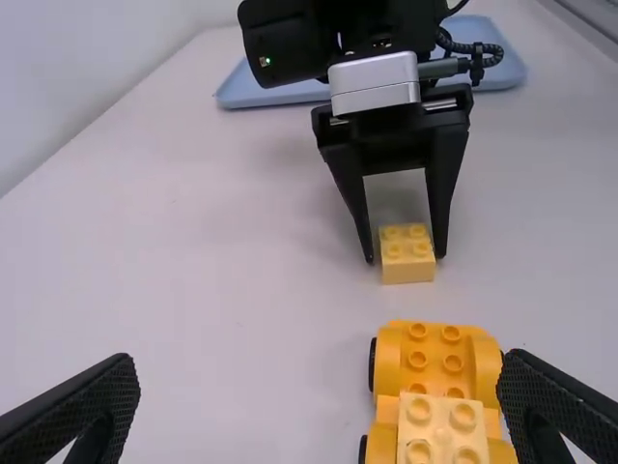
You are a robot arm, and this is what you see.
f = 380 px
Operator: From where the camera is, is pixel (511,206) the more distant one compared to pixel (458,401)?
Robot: Yes.
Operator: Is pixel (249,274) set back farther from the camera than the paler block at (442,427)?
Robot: Yes.
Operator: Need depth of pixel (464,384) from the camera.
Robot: 16.8cm.
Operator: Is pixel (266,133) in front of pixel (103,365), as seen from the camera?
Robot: No.
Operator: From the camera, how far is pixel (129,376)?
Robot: 9.1cm.
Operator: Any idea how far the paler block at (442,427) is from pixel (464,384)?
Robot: 3.5cm.
